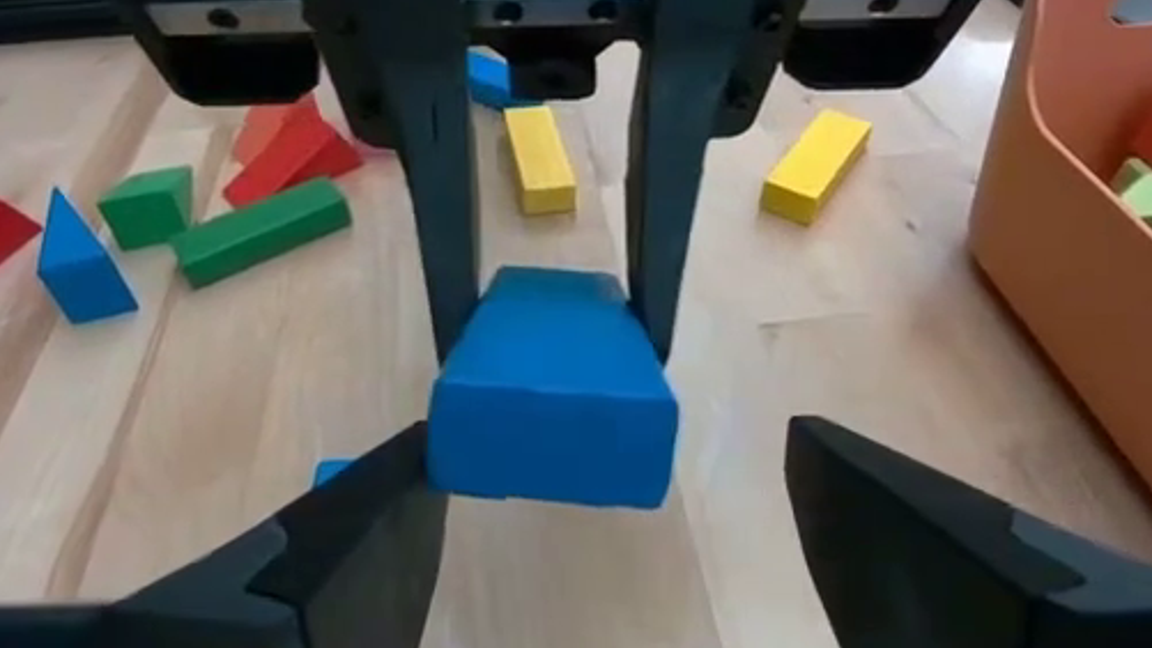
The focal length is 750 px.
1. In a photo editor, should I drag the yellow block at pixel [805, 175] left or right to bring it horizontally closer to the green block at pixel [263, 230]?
left
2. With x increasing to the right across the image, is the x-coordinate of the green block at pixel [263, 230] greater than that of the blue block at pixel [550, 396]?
no
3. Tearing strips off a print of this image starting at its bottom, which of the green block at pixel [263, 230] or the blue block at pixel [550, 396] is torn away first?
the blue block
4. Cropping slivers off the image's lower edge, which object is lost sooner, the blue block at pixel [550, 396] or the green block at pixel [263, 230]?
the blue block
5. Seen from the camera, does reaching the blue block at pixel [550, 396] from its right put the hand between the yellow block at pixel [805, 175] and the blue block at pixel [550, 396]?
yes
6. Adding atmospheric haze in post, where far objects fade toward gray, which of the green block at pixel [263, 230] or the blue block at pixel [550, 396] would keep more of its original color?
the blue block
